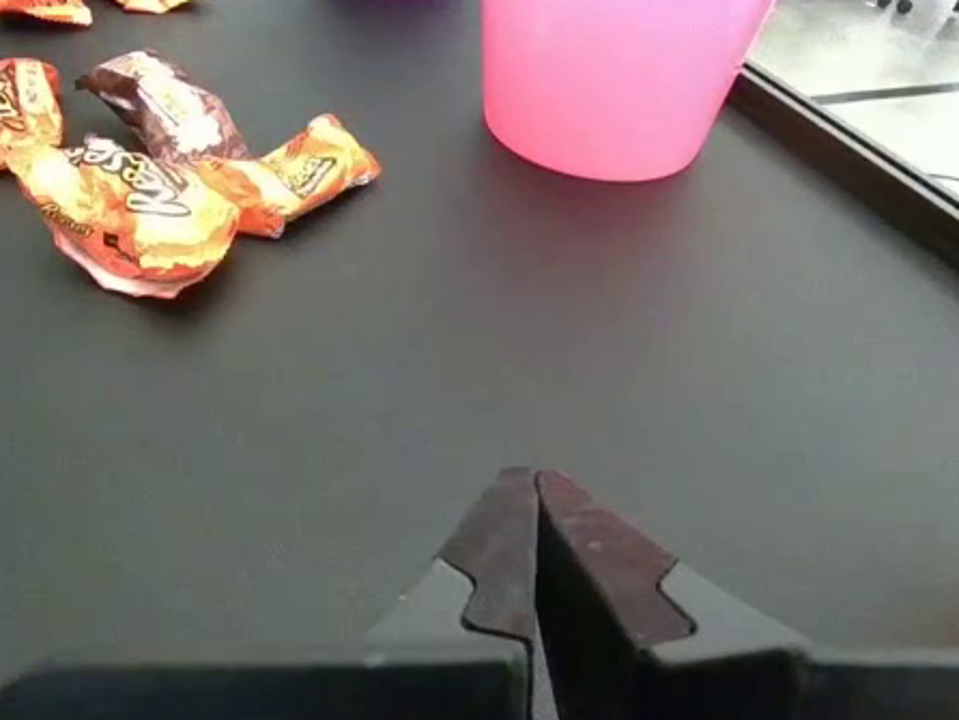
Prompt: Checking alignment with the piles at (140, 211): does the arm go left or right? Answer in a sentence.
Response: Relative to my fingers, the piles at (140, 211) is on my left.

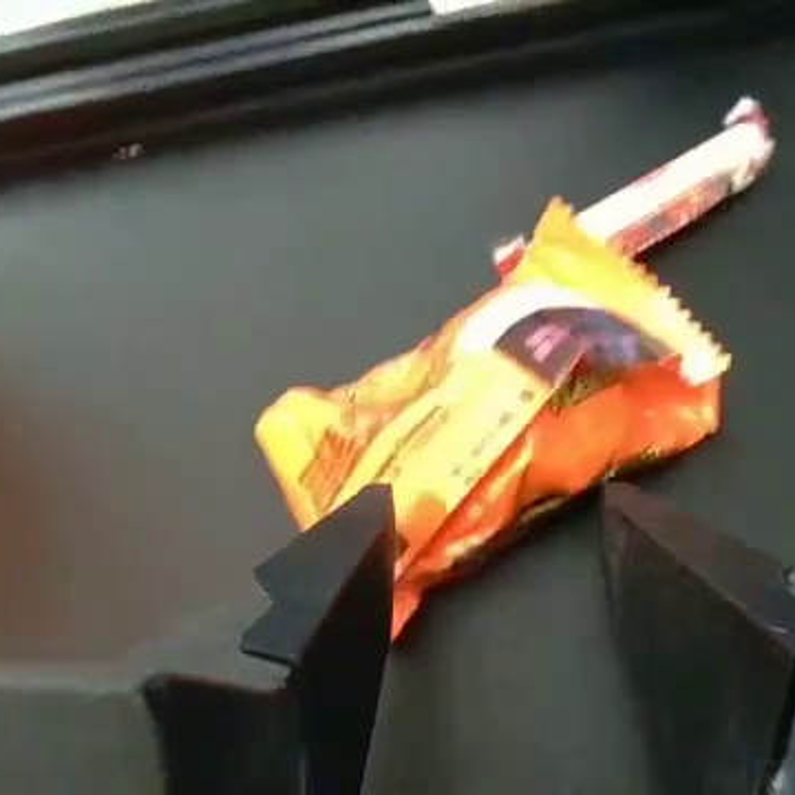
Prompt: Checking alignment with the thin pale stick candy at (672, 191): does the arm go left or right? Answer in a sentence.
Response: Relative to my fingers, the thin pale stick candy at (672, 191) is on my right.

